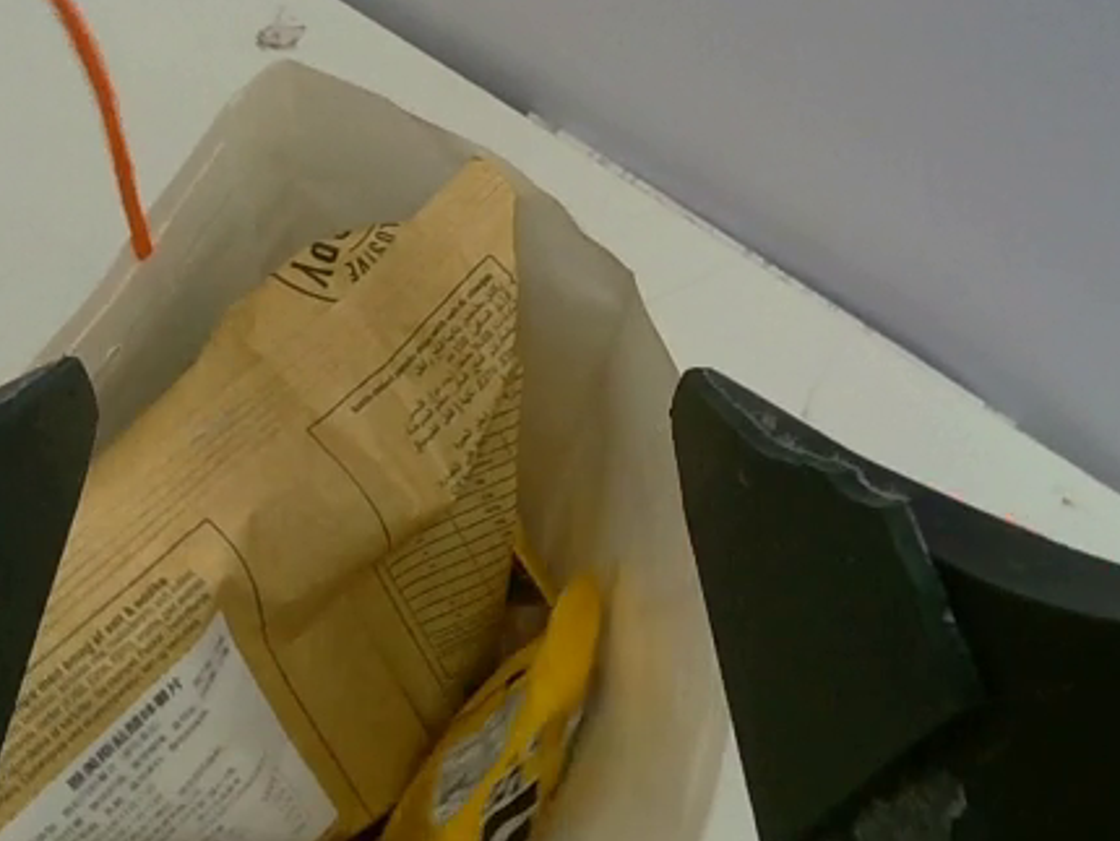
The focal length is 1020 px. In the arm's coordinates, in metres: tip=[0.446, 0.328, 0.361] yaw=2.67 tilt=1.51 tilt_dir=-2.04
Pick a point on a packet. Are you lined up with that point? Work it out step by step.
Packet: pixel (274, 613)
Going straight down, the gripper lands at: (370, 652)
Gap right in the image ≈ -0.022 m
Gap up in the image ≈ -0.001 m
Image right, in the arm's axes = (cos(yaw), sin(yaw)) = (cos(2.67), sin(2.67)) = (-0.891, 0.454)
Image up, in the arm's axes = (-sin(yaw), cos(yaw)) = (-0.454, -0.891)
Move = gap right * image right + gap up * image up = -0.022 * (-0.891, 0.454) + (-0.001) * (-0.454, -0.891) = (0.020, -0.009) m
New position = tip + move = (0.446, 0.328) + (0.020, -0.009) = (0.466, 0.319) m
Length of the move = sqrt(0.020^2 + (-0.009)^2) = 0.022 m
Lined up (within 0.02 m)? 0.022 >= 0.02, so no
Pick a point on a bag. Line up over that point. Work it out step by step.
Bag: pixel (308, 157)
Going straight down, the gripper lands at: (370, 652)
Gap right in the image ≈ -0.022 m
Gap up in the image ≈ 0.113 m
Image right, in the arm's axes = (cos(yaw), sin(yaw)) = (cos(2.67), sin(2.67)) = (-0.891, 0.454)
Image up, in the arm's axes = (-sin(yaw), cos(yaw)) = (-0.454, -0.891)
Move = gap right * image right + gap up * image up = -0.022 * (-0.891, 0.454) + 0.113 * (-0.454, -0.891) = (-0.032, -0.111) m
New position = tip + move = (0.446, 0.328) + (-0.032, -0.111) = (0.414, 0.217) m
Length of the move = sqrt((-0.032)^2 + (-0.111)^2) = 0.116 m
Lined up before the move (within 0.02 m)? 0.116 >= 0.02, so no
